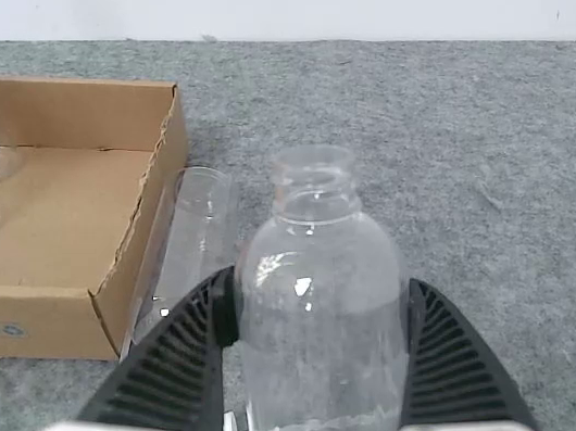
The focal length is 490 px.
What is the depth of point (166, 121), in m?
0.280
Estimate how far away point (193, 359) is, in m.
0.095
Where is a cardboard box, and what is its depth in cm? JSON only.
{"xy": [101, 143], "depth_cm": 32.8}
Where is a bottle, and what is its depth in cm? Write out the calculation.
Location: (321, 284)
Edges: (238, 296), (405, 296)
Apparent span = 405 − 238 = 167 px
Physical span ≈ 4.1 cm
Depth = focal length × physical span / apparent span = 490 × 4.1 / 167 = 12.0 cm
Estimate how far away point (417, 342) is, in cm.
10.1
